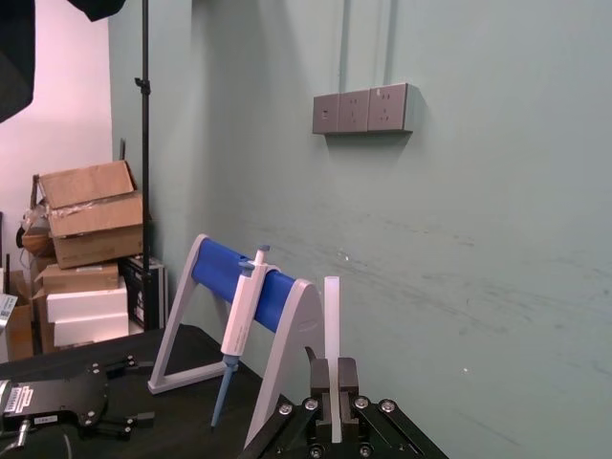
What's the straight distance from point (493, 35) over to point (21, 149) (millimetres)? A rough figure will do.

2445

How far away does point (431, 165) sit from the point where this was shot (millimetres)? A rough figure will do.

714

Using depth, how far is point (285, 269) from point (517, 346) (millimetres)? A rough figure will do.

623

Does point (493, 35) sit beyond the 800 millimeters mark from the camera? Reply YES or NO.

NO

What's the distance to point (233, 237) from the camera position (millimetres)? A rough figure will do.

1281

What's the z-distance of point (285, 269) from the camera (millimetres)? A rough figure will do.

1076

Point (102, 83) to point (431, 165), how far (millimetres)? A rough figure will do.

2319

